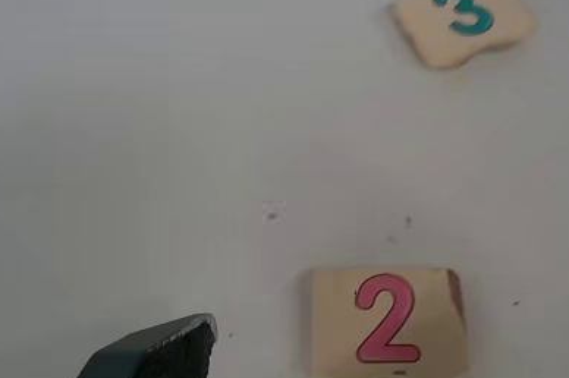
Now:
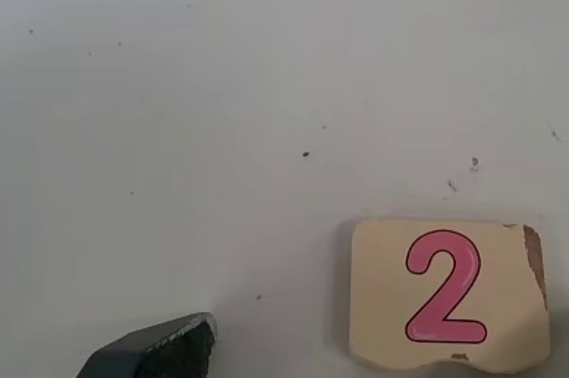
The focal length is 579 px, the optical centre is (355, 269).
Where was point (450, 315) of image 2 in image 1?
[392, 341]
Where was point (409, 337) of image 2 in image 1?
[359, 360]
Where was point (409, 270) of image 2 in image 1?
[358, 306]
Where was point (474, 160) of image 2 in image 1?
[408, 219]
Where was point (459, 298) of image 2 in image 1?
[398, 327]
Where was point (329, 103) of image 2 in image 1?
[289, 174]
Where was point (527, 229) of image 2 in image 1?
[449, 271]
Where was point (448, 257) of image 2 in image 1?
[389, 295]
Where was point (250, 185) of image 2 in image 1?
[225, 240]
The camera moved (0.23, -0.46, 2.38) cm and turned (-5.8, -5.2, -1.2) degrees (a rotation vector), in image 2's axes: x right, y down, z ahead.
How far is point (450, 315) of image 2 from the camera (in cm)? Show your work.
In image 1: (392, 341)
Lens distortion: small
Corrected for the turn = (392, 341) rotated by (5.8, 5.2, 1.2) degrees = (444, 284)
Shift in y = 284 - 315 = -31 px
Pixels from centre = 284 - 269 = 15 px
Depth = (focal length * move down - pixels from centre * move ahead) / shift = (579 * (-0.46) - 15 * 2.38) / (-31) = (-266.34 - 35.7) / (-31) = -302.04 / (-31) = 9.7 cm
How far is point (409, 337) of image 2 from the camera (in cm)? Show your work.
In image 1: (359, 360)
Lens distortion: small
Corrected for the turn = (359, 360) rotated by (5.8, 5.2, 1.2) degrees = (410, 302)
Shift in y = 302 - 337 = -35 px
Pixels from centre = 302 - 269 = 33 px
Depth = (focal length * move down - pixels from centre * move ahead) / shift = (579 * (-0.46) - 33 * 2.38) / (-35) = (-266.34 - 78.54) / (-35) = -344.88 / (-35) = 9.9 cm
